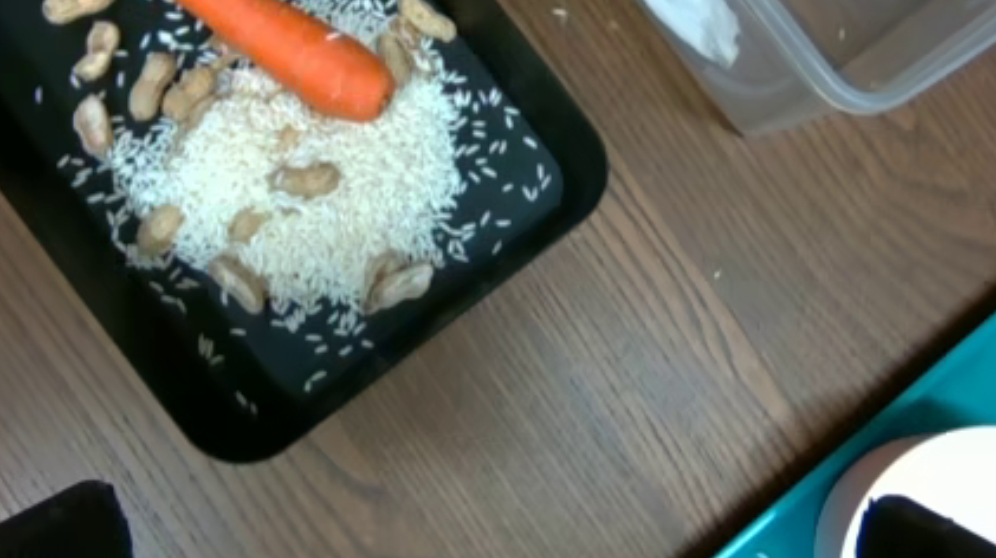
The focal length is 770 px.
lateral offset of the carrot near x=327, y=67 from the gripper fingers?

It comes to 6.2 cm to the left.

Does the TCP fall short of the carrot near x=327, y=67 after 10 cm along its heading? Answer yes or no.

Yes

